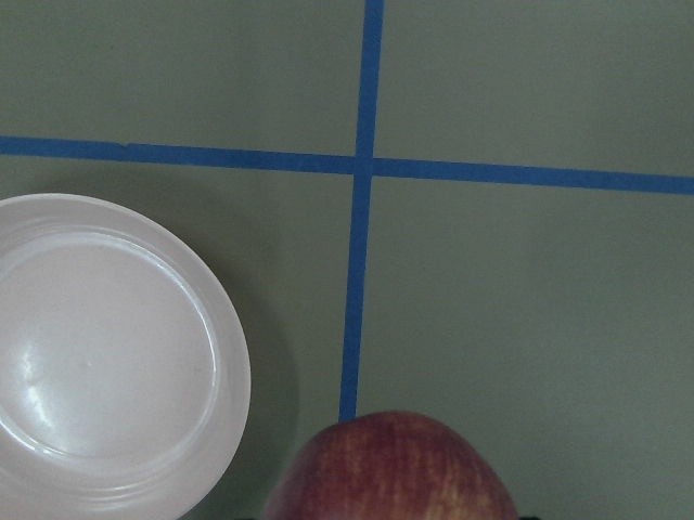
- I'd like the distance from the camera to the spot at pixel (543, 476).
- Approximately 31.8 cm.
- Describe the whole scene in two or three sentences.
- A pale, glossy round plate sits at the left on a dull grey-green surface, partly cut off by the edge of the photo. Two strips of blue tape or line cross on the surface, dividing it into four areas. At the bottom, a rounded dark red object that looks like a fruit is partly in view.
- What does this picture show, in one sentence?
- It shows a grey-green surface marked with a blue cross, with a pale round plate on the left and a rounded reddish object at the bottom edge.
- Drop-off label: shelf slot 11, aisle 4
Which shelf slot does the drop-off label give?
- Slot 11
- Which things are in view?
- A pale plate, a rounded dark red object, crossing blue lines
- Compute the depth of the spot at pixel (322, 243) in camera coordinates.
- The depth is 29.2 cm.
